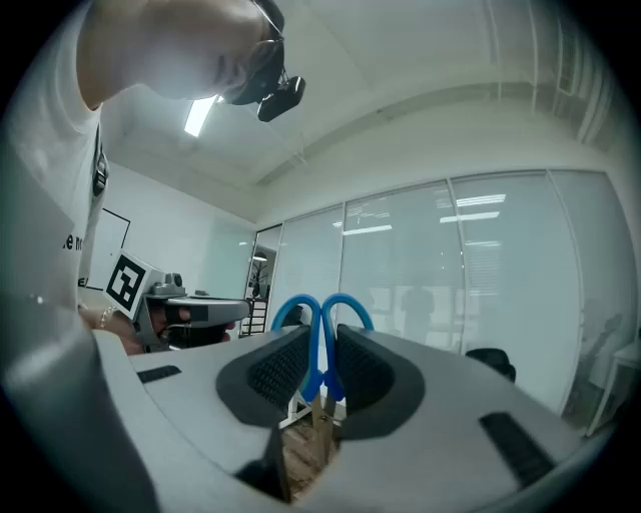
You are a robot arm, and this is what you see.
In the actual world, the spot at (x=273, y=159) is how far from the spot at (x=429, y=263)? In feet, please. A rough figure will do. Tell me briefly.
8ft
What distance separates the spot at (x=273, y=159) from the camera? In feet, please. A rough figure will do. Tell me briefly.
Around 7ft.
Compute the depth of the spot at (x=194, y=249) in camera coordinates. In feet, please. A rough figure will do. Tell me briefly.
Depth: 6ft.
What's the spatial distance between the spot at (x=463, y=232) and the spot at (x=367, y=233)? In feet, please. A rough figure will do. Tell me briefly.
3ft
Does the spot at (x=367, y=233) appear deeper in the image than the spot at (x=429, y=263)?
yes
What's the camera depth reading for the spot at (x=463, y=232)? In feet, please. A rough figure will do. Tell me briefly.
3ft or so.
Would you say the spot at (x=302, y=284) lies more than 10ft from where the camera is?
no
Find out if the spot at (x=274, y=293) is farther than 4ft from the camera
yes
